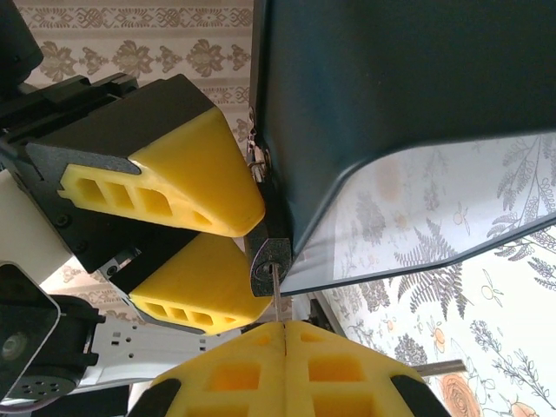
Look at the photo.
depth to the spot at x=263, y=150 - 5 in
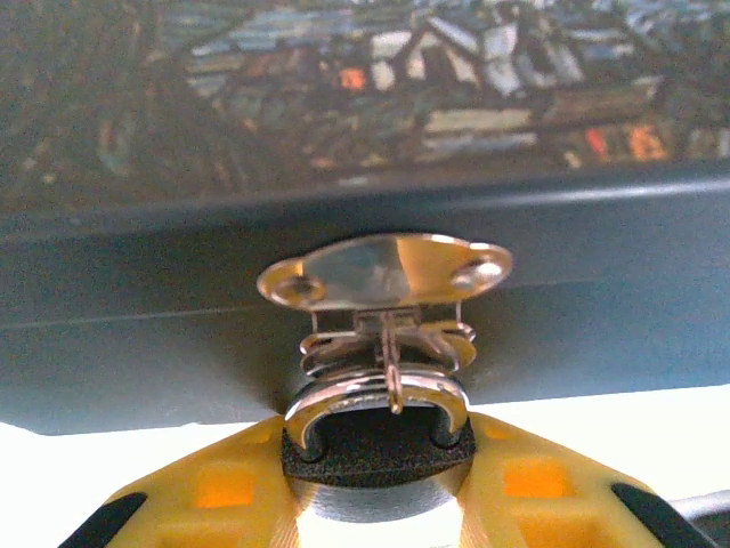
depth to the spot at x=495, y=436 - 3 in
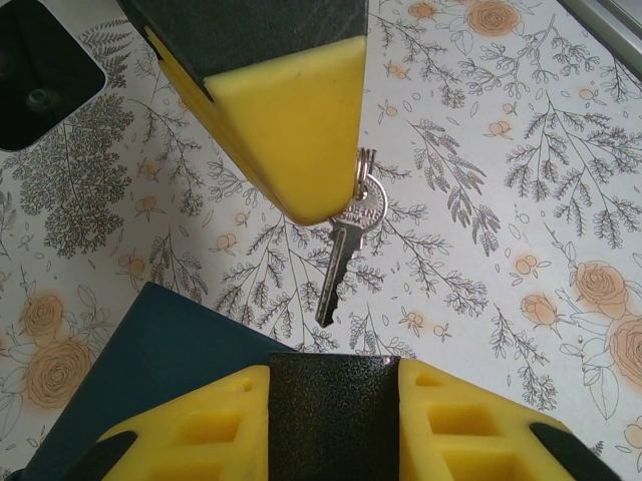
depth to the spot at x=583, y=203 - 10 in
